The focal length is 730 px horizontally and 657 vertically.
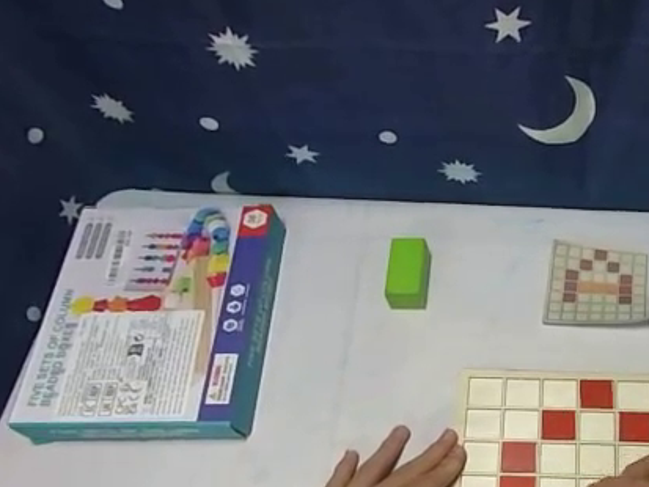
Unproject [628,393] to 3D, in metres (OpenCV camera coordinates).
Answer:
(0.232, 0.126, 0.530)

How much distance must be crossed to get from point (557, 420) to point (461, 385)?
0.084 meters

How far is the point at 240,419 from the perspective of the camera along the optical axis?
23.14 inches

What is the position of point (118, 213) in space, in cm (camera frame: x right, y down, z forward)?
(-17.3, -2.4, 73.2)

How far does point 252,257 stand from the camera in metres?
0.665

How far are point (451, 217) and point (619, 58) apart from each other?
0.224 m

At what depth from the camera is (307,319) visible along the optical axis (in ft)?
2.140

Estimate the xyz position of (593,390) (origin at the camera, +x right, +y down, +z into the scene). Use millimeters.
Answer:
(204, 124, 538)

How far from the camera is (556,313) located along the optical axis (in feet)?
1.941

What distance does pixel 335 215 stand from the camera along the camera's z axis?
0.723m

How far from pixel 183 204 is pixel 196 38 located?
0.614 feet

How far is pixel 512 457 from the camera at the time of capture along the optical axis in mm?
521

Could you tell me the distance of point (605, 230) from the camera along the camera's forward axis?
24.78 inches

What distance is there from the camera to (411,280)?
2.034 feet

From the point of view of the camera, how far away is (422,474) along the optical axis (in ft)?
1.675

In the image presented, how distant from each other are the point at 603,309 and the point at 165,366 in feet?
1.159
